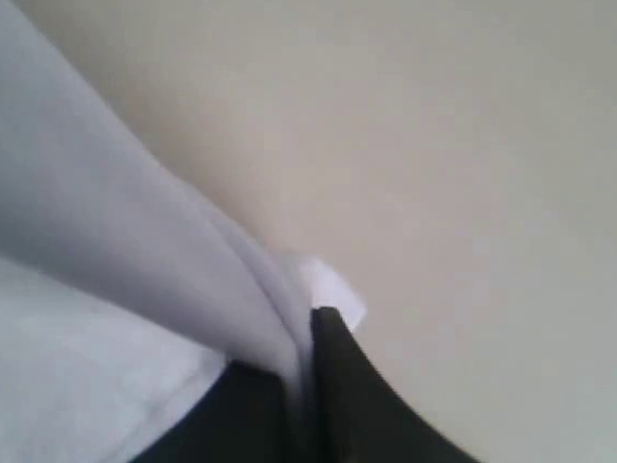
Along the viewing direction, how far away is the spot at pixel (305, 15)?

Roughly 10.1 inches.

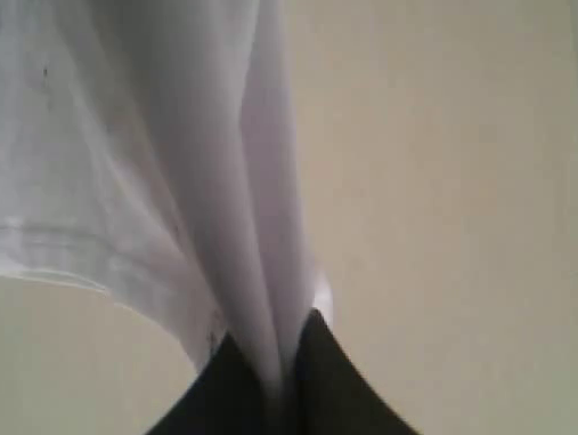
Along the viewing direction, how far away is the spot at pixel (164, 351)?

Roughly 12.3 inches.

